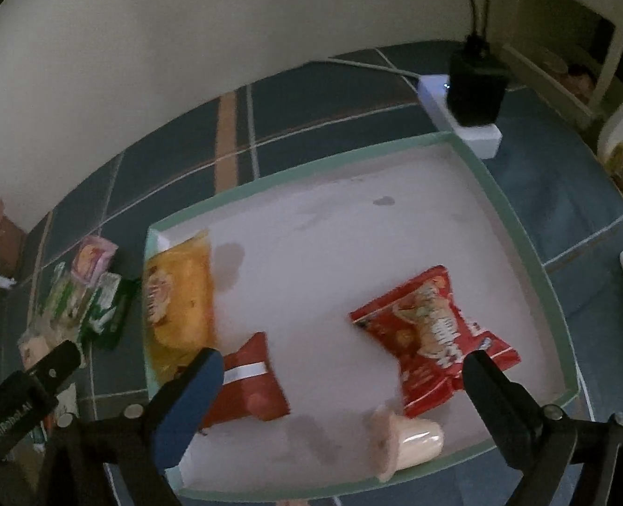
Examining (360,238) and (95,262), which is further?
(95,262)

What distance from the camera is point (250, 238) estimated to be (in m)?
0.23

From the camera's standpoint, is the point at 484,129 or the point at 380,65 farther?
the point at 380,65

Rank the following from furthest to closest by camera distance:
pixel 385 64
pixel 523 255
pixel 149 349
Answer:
pixel 385 64 > pixel 149 349 > pixel 523 255

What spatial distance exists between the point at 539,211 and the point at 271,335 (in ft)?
0.80

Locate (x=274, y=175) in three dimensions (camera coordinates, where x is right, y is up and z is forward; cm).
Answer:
(-3.1, 6.3, 22.6)

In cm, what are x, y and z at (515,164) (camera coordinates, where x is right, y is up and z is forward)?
(19.2, 8.8, 21.2)

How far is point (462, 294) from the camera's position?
0.17 meters

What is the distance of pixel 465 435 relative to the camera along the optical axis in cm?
13.4

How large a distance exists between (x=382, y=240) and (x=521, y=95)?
0.30 m

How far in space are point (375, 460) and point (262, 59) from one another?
468 millimetres

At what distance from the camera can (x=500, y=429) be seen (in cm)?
5.9

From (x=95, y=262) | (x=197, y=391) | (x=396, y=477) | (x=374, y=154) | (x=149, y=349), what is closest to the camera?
(x=197, y=391)

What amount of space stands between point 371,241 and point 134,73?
40.6 centimetres

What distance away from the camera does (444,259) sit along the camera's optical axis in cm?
18.8

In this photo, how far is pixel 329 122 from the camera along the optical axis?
11.16 inches

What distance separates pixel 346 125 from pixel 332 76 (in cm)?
11.5

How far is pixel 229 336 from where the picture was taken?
0.660 feet

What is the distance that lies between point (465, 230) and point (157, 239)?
264 mm

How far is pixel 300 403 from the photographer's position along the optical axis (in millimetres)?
170

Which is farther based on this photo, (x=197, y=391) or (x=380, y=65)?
(x=380, y=65)

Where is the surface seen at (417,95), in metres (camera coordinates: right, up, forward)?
(0.117, 0.184, 0.277)

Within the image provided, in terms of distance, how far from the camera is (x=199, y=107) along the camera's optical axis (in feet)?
1.22
